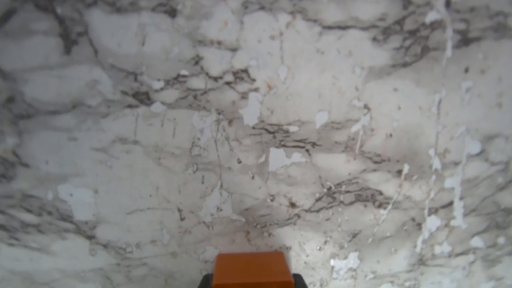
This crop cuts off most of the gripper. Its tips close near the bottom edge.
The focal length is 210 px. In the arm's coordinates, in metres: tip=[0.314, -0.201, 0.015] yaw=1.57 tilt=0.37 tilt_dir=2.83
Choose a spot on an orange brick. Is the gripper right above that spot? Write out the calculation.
Orange brick: at (253, 282)
Spot straight below the gripper: (247, 283)
Offset right in the image ≈ 0.001 m
Offset up in the image ≈ 0.012 m
Image right, in the arm's axes = (cos(yaw), sin(yaw)) = (cos(1.57), sin(1.57)) = (0.001, 1.000)
Image up, in the arm's axes = (-sin(yaw), cos(yaw)) = (-1.000, 0.001)
Move = offset right · image right + offset up · image up = 0.001 · (0.001, 1.000) + 0.012 · (-1.000, 0.001) = (-0.012, 0.001) m
New position = tip + move = (0.314, -0.201) + (-0.012, 0.001) = (0.302, -0.200) m
Distance to move = √((-0.012)² + 0.001²) = 0.012 m
Lined up (within 0.02 m)? 0.012 < 0.02, so yes
